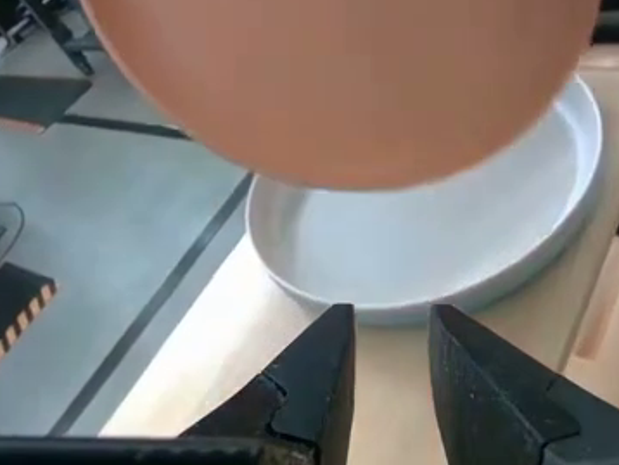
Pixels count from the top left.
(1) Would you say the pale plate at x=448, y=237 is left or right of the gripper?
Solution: right
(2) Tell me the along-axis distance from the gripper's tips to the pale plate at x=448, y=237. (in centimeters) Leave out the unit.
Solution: 16.4
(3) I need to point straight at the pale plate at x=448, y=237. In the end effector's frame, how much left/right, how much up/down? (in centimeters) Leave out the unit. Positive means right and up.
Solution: (3.9, -4.2)
